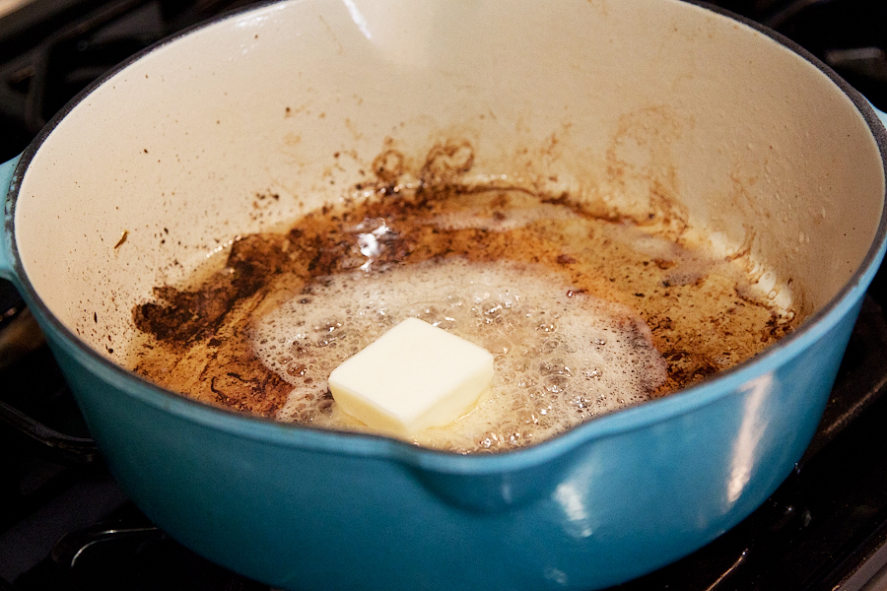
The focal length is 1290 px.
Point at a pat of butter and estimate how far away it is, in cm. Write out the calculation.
Pixel: (412, 379)
Edge pixels: (333, 393), (491, 363)
Size in pixels = √((491 − 333)² + (393 − 363)²) = 161 px
Actual size ≈ 4.6 cm
Depth = focal length × actual size ÷ size in pixels = 1290 × 4.6 ÷ 161 = 36.9 cm
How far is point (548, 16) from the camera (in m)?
0.448
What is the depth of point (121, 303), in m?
0.425
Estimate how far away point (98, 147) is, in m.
0.409
